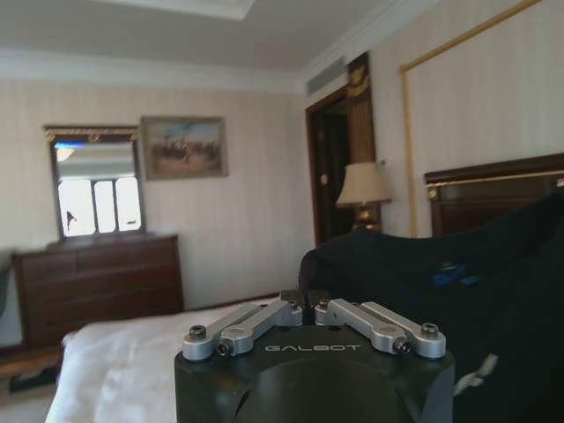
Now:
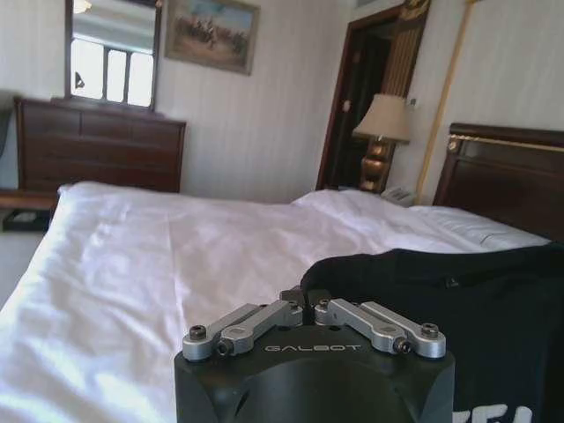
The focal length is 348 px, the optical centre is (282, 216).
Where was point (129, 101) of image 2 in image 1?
[121, 228]
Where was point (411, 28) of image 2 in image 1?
[361, 101]
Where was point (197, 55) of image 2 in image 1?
[176, 171]
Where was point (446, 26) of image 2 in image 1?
[390, 94]
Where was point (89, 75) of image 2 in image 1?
[80, 211]
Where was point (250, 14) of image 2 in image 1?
[217, 125]
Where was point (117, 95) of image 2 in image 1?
[109, 225]
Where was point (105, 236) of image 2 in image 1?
[116, 385]
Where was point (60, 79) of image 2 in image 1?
[52, 225]
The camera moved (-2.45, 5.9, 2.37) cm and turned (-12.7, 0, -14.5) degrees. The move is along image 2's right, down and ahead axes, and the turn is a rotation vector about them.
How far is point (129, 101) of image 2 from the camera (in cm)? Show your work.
In image 1: (121, 228)
Lens distortion: small
Without the rotation = (121, 228) rotated by (12.7, 0, 14.5) degrees = (128, 108)
Parallax in y = 108 - 101 = 7 px, too small to triangulate
Depth ≈ 302.3 cm
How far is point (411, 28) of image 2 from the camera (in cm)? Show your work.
In image 1: (361, 101)
Lens distortion: small
Without the rotation = (361, 101) rotated by (12.7, 0, 14.5) degrees = (408, 35)
Parallax in y = 35 - 28 = 7 px, too small to triangulate
Depth ≈ 265.7 cm
